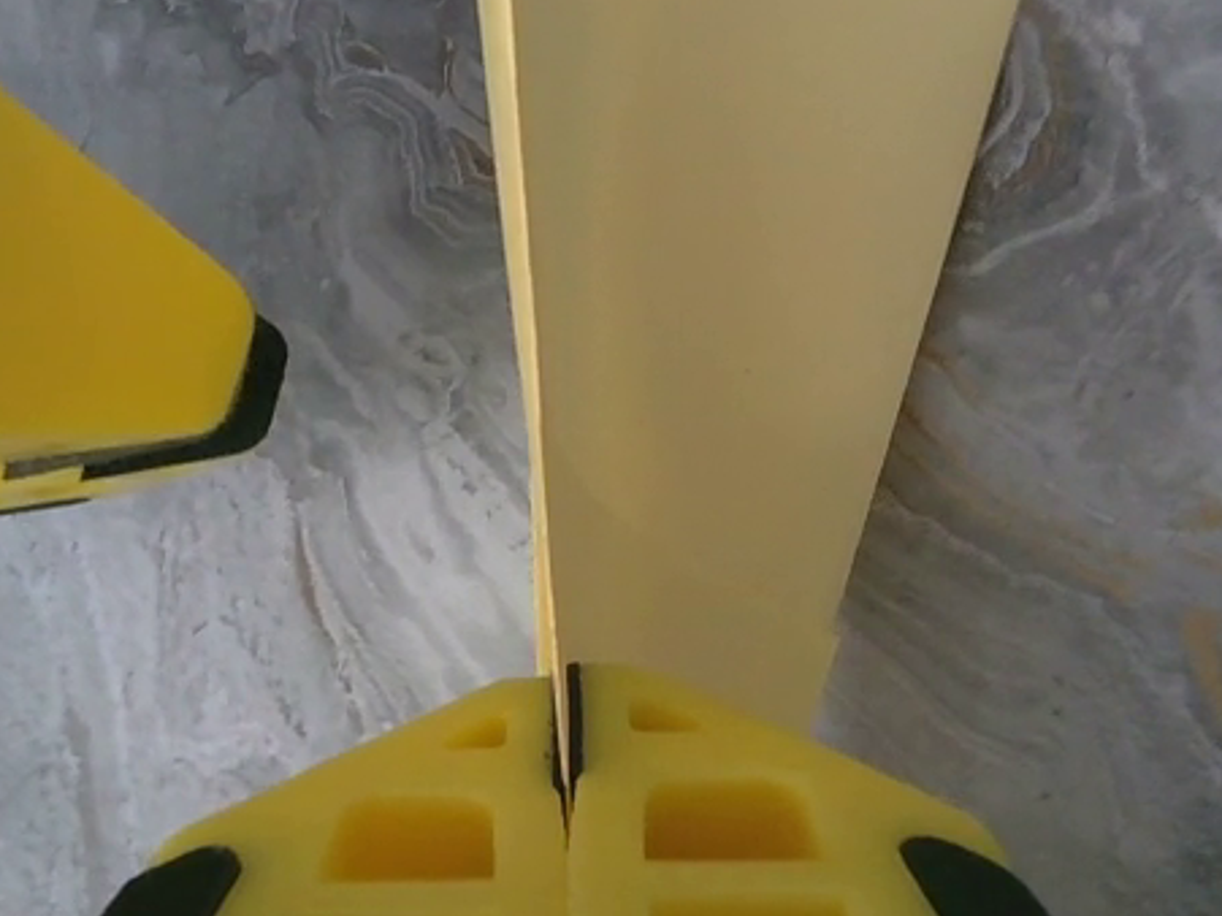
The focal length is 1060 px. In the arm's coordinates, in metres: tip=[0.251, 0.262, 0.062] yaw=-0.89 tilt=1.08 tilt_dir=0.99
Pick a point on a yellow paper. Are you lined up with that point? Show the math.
Yellow paper: pixel (776, 250)
Where the gripper would land if it went straight down: (761, 791)
Gap right in the image ≈ 0.017 m
Gap up in the image ≈ 0.064 m
Image right, in the arm's axes = (cos(yaw), sin(yaw)) = (cos(-0.89), sin(-0.89)) = (0.629, -0.777)
Image up, in the arm's axes = (-sin(yaw), cos(yaw)) = (0.777, 0.629)
Move = gap right · image right + gap up · image up = 0.017 · (0.629, -0.777) + 0.064 · (0.777, 0.629) = (0.060, 0.027) m
New position = tip + move = (0.251, 0.262) + (0.060, 0.027) = (0.311, 0.289) m
Distance to move = √(0.060² + 0.027²) = 0.066 m
Lined up (within 0.02 m)? 0.066 ≥ 0.02, so no
